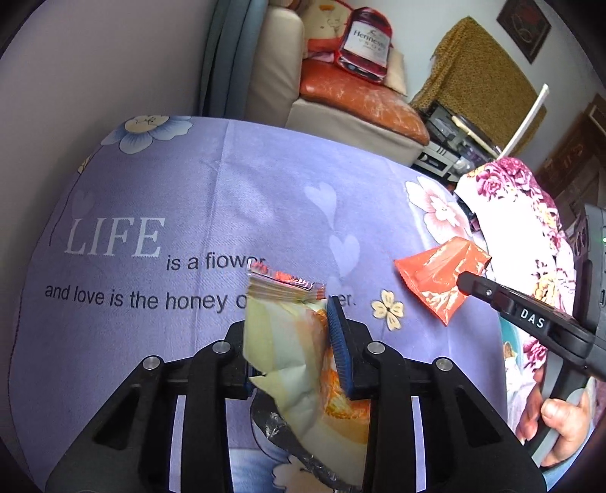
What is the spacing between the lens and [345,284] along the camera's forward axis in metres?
0.20

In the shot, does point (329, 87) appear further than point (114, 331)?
Yes

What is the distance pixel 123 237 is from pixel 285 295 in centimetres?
16.3

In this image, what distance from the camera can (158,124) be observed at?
23.9 centimetres

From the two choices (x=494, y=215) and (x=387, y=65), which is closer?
(x=494, y=215)

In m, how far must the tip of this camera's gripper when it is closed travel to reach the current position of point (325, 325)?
0.03

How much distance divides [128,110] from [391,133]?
0.92 meters

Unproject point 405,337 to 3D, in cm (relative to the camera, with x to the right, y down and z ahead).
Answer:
(10.5, 8.6, 19.4)

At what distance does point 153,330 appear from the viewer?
0.14m

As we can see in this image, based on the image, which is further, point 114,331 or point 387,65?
point 387,65

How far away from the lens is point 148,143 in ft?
0.71

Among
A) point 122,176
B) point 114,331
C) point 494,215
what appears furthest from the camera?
point 494,215

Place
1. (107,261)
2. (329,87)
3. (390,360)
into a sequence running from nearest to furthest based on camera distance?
(390,360) → (107,261) → (329,87)

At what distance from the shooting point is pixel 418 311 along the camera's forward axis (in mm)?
214

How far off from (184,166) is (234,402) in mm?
222

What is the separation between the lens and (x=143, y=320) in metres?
0.14

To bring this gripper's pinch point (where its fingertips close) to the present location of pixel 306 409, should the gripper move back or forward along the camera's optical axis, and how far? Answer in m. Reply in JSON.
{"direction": "back", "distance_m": 0.060}

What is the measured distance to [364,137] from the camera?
0.87 m

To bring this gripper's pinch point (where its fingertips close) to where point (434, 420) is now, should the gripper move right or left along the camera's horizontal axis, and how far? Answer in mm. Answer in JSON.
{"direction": "right", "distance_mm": 43}

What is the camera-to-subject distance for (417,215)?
28.7cm

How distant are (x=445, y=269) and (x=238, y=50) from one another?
0.81 m

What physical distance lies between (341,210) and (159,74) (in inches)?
21.07

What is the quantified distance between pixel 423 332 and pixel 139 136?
0.40 meters

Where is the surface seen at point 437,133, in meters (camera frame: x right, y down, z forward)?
(0.967, -0.779, 1.251)

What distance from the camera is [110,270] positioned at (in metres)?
0.14

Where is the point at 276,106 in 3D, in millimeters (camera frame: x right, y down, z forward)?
(-76, -530, 766)

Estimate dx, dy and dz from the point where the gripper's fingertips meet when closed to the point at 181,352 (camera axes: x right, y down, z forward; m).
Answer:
(-0.080, 0.038, 0.005)
